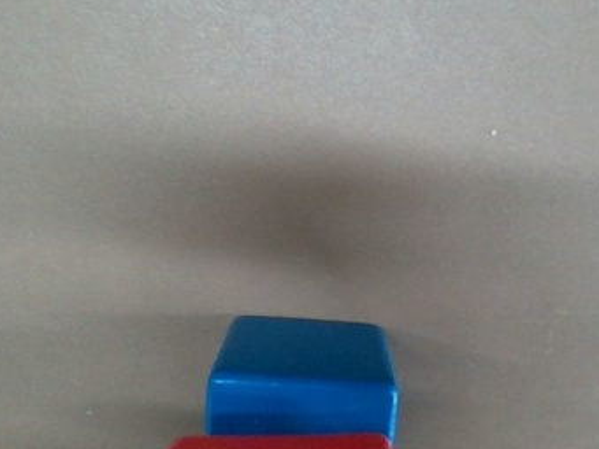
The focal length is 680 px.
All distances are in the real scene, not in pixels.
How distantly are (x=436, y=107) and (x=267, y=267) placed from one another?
7.1cm

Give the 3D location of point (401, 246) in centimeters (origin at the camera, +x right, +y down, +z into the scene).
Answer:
(3.2, 0.7, 21.1)

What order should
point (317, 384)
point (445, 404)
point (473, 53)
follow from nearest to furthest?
point (317, 384), point (473, 53), point (445, 404)

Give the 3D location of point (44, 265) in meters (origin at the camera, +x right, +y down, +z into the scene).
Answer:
(-0.080, 0.013, 0.217)

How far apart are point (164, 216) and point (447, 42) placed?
0.099 m

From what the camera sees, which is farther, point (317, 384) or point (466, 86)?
point (466, 86)

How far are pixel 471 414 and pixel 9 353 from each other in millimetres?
154

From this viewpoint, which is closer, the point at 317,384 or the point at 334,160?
the point at 317,384

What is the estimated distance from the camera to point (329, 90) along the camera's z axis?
0.203m

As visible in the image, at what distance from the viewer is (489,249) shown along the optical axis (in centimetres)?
21.1

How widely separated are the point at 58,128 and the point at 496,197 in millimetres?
133

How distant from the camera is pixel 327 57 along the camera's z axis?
0.661 ft

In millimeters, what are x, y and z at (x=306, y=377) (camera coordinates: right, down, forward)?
(2, 40, 175)

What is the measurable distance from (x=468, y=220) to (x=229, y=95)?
8.1cm

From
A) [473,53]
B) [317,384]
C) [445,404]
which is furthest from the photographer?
[445,404]

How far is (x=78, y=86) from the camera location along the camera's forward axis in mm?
206

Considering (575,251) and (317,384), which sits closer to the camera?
(317,384)

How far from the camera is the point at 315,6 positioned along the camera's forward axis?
0.653 feet

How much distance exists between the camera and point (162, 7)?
201 millimetres

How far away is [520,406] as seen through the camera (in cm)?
22.0

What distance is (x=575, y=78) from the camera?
0.200 metres

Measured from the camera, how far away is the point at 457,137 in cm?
20.5
